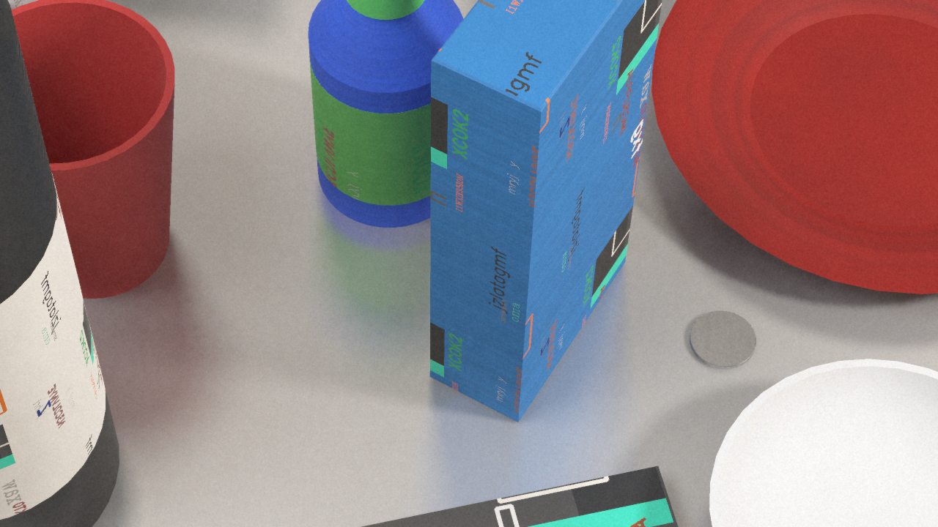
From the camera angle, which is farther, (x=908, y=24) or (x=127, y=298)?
(x=908, y=24)

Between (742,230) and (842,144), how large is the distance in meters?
0.07

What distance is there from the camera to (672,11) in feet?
2.80

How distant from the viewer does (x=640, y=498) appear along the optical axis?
2.423 feet

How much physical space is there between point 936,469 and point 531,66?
237 mm

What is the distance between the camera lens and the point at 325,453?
758 millimetres

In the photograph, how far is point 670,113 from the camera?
826 millimetres

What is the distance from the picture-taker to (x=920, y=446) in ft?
2.48

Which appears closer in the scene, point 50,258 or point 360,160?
point 50,258

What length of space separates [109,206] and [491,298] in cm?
14.0

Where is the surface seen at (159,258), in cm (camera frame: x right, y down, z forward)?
(-11.8, -0.2, 79.8)

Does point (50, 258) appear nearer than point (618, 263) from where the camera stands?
Yes

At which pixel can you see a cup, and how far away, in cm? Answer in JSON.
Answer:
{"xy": [93, 113], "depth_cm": 79.1}

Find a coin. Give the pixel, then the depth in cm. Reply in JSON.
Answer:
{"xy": [722, 339], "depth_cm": 78.6}

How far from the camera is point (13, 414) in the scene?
0.65 m

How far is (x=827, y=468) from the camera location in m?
0.75

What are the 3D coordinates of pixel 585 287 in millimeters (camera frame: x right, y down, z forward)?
(42, 9, 765)

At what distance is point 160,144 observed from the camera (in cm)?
73.4

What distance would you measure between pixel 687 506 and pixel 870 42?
231 millimetres
